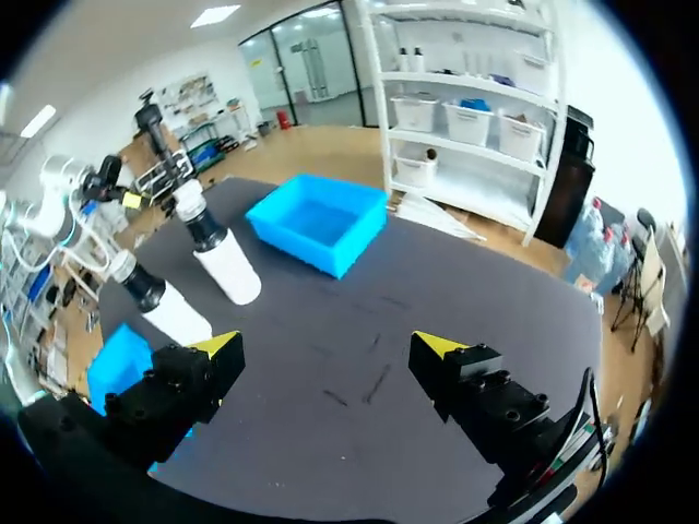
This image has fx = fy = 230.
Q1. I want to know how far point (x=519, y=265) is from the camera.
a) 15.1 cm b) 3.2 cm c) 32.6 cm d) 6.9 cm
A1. c

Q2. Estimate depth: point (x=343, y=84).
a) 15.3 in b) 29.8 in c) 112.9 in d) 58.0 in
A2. c

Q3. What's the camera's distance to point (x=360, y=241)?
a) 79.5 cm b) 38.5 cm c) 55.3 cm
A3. b

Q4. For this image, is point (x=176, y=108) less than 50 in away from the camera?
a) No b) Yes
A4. a

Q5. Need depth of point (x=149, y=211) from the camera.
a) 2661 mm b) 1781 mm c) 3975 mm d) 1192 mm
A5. a

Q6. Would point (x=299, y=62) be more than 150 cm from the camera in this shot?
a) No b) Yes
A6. b

